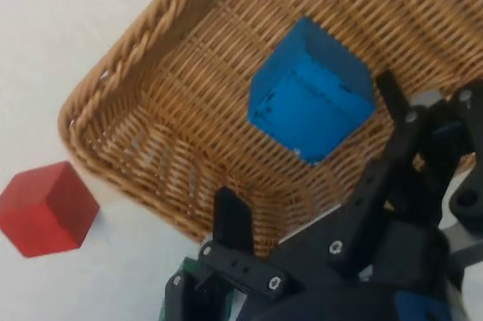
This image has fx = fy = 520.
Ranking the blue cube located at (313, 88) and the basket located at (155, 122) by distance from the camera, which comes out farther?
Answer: The basket.
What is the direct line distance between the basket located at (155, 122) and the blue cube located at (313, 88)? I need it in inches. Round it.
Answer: Roughly 5 inches.
